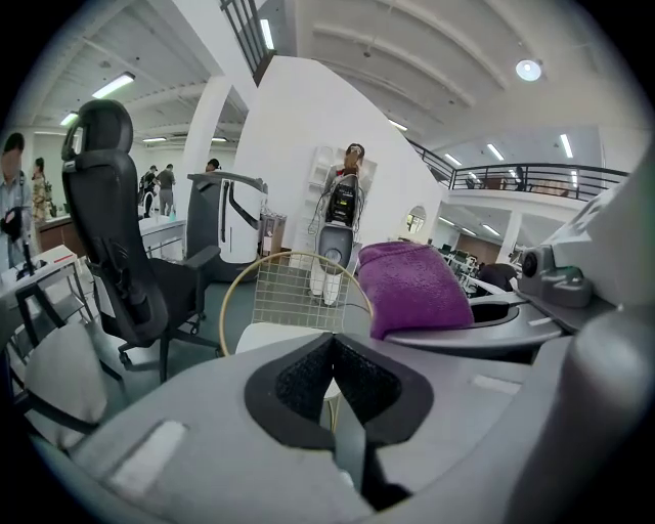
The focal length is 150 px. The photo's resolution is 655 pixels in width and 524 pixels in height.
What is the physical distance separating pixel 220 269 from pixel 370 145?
8.790 feet

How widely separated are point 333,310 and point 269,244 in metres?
1.127

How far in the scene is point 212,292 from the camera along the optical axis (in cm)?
115.0

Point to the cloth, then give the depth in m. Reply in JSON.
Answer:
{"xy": [424, 285], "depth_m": 0.091}

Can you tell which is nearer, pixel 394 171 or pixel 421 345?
pixel 421 345

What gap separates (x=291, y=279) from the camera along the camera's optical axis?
1.794 metres

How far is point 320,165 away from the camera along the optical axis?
2.032 meters

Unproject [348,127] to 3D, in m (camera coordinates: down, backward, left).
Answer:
(-2.047, -1.956, -0.302)

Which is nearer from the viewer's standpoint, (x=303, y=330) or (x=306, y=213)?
(x=303, y=330)

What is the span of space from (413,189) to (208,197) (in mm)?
3028

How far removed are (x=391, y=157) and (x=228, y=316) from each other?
3050 millimetres

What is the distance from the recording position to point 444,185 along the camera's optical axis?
14.217 ft

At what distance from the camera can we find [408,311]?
3.47 inches

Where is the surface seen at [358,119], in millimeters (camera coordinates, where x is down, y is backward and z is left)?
(-2225, -1929, -471)

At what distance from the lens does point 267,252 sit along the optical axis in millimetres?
1899

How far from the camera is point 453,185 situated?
4.084 meters

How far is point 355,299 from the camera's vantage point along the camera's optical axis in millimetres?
1770

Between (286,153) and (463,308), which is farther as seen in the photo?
(286,153)
